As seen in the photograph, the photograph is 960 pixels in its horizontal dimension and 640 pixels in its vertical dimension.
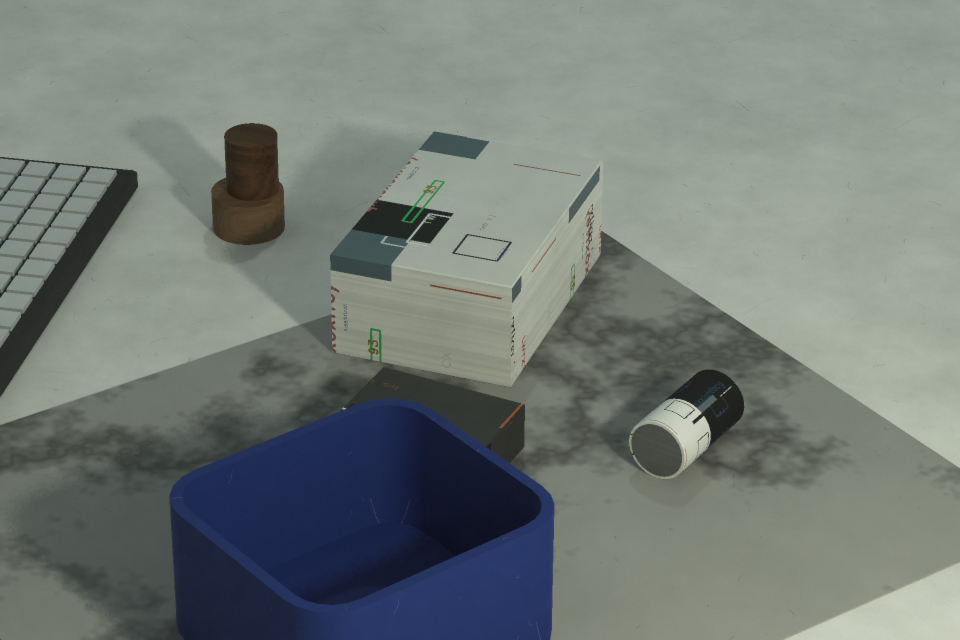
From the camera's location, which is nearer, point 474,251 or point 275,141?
point 474,251

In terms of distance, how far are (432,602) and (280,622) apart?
6.8cm

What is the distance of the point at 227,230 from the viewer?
1690 millimetres

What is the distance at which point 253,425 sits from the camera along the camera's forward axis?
1.522 m

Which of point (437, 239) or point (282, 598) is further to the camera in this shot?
point (437, 239)

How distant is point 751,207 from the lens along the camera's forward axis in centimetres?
173.5

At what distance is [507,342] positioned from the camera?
60.69 inches

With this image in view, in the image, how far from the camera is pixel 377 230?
157.6cm

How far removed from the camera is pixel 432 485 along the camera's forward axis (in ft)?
4.636

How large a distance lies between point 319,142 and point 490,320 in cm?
30.6

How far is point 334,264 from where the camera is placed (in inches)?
61.27

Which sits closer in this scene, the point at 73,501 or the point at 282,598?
the point at 282,598

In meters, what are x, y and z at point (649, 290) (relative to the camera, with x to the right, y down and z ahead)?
(0.096, -0.017, 1.646)

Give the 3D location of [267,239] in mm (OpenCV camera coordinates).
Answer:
(-123, -47, 1694)

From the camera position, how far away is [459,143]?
1665 millimetres

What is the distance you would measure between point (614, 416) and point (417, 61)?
17.63 inches

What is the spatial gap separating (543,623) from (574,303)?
323mm
